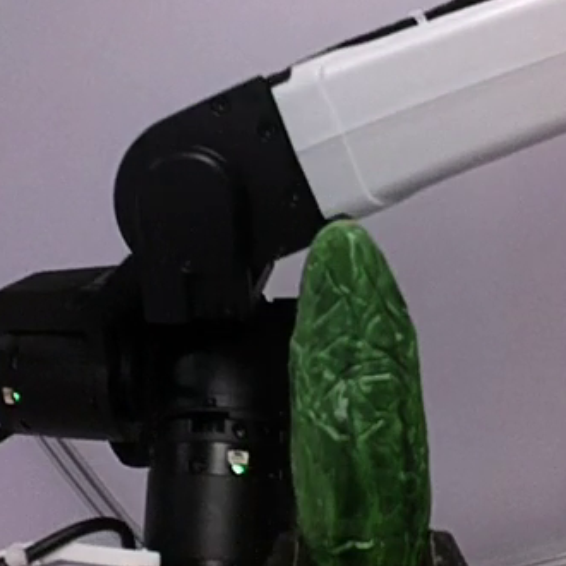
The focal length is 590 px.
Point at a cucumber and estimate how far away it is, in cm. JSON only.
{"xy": [359, 448], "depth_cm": 7.6}
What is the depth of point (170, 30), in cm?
48.8
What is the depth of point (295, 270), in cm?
53.6
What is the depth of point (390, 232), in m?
0.50
